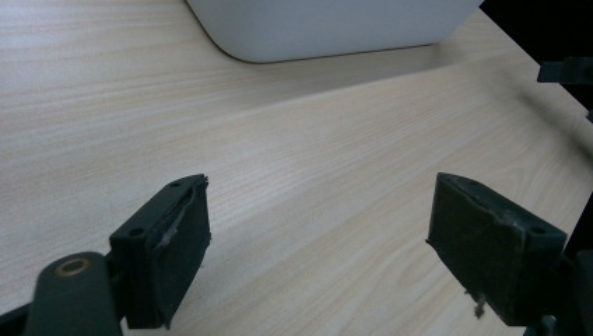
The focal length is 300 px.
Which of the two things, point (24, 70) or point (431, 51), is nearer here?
point (24, 70)

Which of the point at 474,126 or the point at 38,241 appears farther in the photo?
the point at 474,126

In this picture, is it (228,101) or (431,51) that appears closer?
(228,101)

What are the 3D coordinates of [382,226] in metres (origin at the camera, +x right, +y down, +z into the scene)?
(0.052, 0.035, 0.180)

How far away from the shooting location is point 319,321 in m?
0.134

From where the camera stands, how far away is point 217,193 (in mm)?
147

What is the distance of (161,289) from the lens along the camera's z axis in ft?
0.218

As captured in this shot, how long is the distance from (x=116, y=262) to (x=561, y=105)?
22.99 inches

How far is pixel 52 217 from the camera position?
113 millimetres

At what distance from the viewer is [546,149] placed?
13.77 inches

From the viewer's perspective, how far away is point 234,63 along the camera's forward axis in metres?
0.201

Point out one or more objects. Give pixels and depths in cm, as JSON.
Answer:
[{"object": "box", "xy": [329, 28], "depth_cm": 20.6}]

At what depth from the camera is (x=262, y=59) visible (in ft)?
0.658

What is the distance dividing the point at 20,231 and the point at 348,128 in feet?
0.597

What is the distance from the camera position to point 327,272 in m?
0.149

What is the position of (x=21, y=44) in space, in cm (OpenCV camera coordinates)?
(-13.2, -5.9, 14.5)

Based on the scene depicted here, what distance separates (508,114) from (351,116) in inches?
9.91
